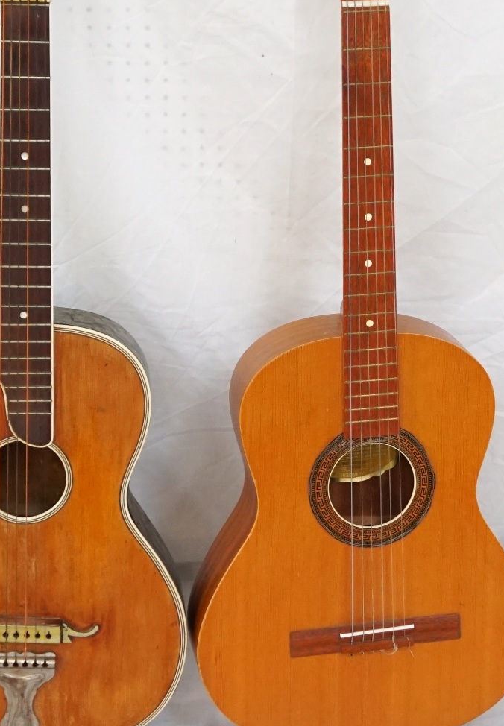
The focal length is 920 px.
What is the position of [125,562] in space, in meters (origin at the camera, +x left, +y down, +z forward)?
(0.19, 0.29, 1.38)

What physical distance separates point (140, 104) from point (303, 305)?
0.44m

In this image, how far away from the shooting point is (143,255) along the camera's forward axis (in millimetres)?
1541

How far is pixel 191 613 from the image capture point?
1.49 m

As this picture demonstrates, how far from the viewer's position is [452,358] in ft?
4.52

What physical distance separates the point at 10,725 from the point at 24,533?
29cm

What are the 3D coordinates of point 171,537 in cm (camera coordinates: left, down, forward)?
(15, 32, 172)

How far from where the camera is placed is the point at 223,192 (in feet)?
4.99

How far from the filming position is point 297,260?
1.58 metres

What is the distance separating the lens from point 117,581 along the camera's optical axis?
1378 millimetres

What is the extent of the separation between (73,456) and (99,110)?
21.7 inches

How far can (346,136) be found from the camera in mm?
1329

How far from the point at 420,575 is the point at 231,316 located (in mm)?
525

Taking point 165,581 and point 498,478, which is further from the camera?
point 498,478

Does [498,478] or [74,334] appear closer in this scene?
[74,334]

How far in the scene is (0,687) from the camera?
1378 millimetres

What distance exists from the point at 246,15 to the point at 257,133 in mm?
186

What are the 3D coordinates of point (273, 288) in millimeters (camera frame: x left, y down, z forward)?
(-37, -129, 1596)

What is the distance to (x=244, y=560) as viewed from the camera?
138 cm

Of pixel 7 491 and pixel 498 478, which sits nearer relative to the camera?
pixel 7 491

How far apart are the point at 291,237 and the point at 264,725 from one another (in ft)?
2.53
